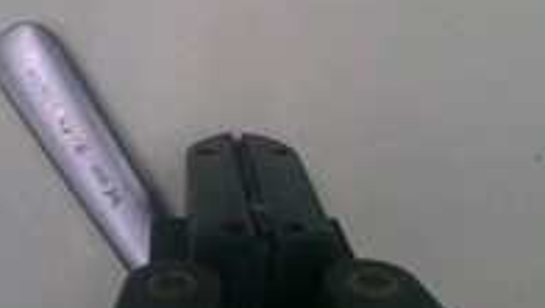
Compute the depth of the metal utensil handle at (70, 140) in camera coordinates. I need it in inches.
Answer: Roughly 4.3 in.
how much behind pixel (184, 306) is pixel (82, 120)
I need it in inches.
Answer: Roughly 1.7 in.
Need the farther of pixel (268, 226) and pixel (401, 9) from the camera.
Answer: That's pixel (401, 9).
Estimate how far from the lens pixel (29, 234) is. I need it in inches.
Answer: It's roughly 4.3 in from the lens.
What distance is pixel (79, 134) from the camera at (inches)?
Answer: I'd estimate 4.3 in.
how far apart pixel (401, 9) and the metal utensil handle at (70, 140)
I need it in inches.
Answer: They're about 2.6 in apart.
Tell me the distance between the camera and pixel (212, 178). I need it in inches.
Answer: Roughly 3.3 in.
If you stretched a string from pixel (212, 178) straight to pixel (29, 234), how long would it be (inches)?
Answer: Around 1.8 in, point to point.
